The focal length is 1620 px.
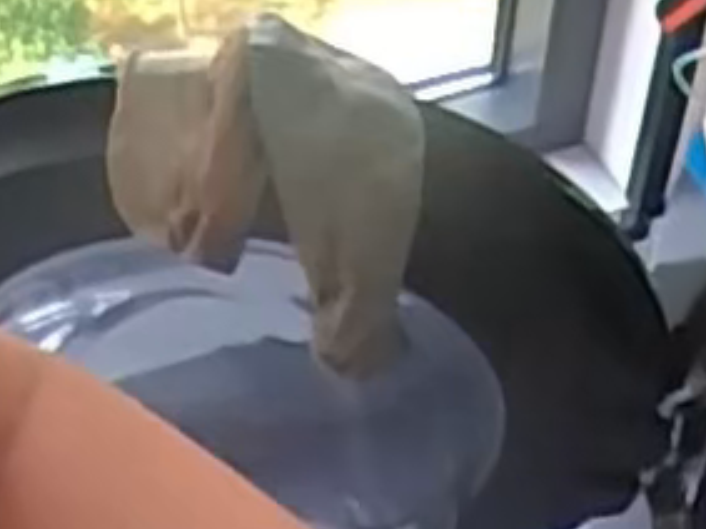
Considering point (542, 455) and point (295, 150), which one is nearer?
point (295, 150)

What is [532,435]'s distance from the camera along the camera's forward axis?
0.950 m

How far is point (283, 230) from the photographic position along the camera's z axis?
0.813 meters

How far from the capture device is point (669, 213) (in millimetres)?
1280

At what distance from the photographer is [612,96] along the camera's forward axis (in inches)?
52.79

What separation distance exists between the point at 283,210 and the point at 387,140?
0.068m

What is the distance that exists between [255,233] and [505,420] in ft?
0.648

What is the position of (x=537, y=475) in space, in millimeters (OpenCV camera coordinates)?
(111, 127, 987)

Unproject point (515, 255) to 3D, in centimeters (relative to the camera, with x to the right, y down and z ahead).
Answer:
(8.5, -0.5, 86.0)

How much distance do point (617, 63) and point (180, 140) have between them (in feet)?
2.071

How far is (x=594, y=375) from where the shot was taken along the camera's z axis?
0.909 metres

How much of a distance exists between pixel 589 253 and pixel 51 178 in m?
0.286

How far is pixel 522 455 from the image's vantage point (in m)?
0.970

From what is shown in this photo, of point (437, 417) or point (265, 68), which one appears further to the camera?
point (437, 417)

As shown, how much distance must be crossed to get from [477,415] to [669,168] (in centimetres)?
40.8

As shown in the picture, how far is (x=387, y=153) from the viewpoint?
771 millimetres

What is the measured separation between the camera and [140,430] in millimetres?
327

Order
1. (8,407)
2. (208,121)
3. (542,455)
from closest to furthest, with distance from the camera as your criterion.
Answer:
(8,407) → (208,121) → (542,455)

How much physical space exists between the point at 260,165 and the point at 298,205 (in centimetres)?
3.3

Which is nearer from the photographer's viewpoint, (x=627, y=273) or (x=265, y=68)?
(x=265, y=68)

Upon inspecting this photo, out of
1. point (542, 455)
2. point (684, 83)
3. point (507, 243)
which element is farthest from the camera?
point (684, 83)

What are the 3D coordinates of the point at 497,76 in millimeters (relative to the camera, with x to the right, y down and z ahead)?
(133, -174, 1496)

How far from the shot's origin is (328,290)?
78.9 centimetres
